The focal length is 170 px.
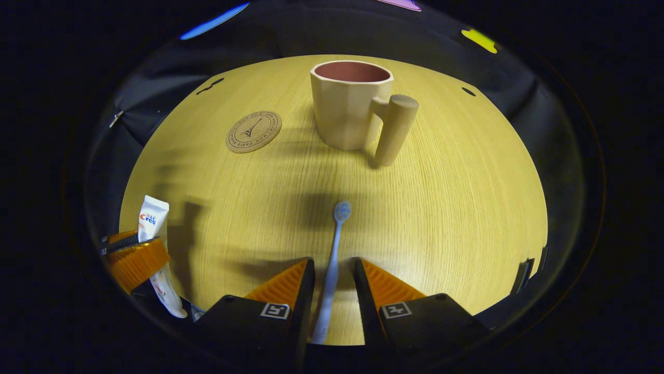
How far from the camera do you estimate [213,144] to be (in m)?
0.207

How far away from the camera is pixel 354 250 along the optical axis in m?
0.146

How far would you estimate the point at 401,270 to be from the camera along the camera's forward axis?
0.443 feet

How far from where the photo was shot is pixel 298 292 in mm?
86

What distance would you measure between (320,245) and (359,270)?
0.047 meters

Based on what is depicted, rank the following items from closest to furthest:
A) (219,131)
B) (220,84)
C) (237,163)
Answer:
(237,163)
(219,131)
(220,84)

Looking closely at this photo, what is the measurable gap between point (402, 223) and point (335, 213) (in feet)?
0.227

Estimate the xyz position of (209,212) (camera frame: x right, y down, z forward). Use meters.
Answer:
(-0.152, 0.029, 0.164)

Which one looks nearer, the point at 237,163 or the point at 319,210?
the point at 319,210

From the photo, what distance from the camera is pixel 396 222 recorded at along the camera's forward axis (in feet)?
0.508

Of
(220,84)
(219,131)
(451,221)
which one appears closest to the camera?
(451,221)

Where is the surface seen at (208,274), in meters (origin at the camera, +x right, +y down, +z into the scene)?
(-0.148, 0.112, 0.133)

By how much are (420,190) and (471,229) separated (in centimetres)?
9.2

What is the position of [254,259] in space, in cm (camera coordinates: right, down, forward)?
(-7.9, 7.9, 14.3)

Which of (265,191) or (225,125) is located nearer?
(265,191)

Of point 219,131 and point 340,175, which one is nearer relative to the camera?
point 340,175

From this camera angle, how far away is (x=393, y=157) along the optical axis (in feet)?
0.489

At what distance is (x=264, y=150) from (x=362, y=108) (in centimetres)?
13.5

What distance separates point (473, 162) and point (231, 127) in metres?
0.392

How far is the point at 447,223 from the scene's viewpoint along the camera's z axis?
15.0 centimetres

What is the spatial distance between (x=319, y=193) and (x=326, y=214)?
0.026m

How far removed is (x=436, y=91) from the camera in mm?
261

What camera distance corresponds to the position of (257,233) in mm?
155
